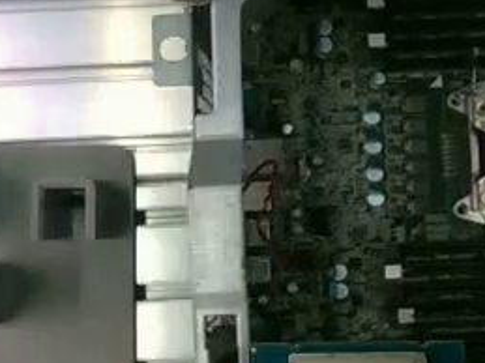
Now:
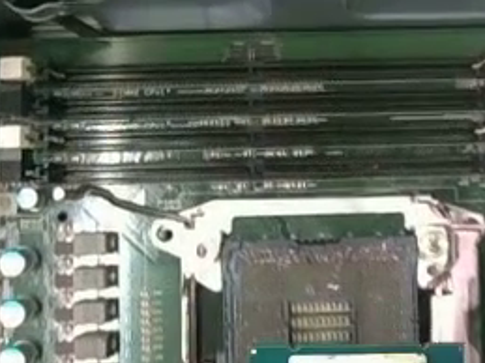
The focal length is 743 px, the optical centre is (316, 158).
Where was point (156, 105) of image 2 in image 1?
[449, 24]
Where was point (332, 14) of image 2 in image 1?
out of view
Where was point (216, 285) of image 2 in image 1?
out of view
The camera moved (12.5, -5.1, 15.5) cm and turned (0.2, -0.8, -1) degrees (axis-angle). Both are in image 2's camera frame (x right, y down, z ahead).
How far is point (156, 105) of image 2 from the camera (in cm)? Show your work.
In image 1: (449, 24)
Lens distortion: small
Corrected for the turn = (449, 24) rotated by (-0.2, 0.8, 1) degrees = (462, 29)
Disparity in x = 462 - 156 = 306 px
Pixels from centre = 462 - 316 = 146 px
Depth = (focal length * move right - pixels from centre * move ahead) / disparity = (743 * 12.5 - 146 * 15.5) / 306 = (9287.5 - 2263) / 306 = 7024.5 / 306 = 23.0 cm
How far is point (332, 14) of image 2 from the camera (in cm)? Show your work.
In image 1: out of view, so can't triangulate
Estimated depth: about 22.4 cm
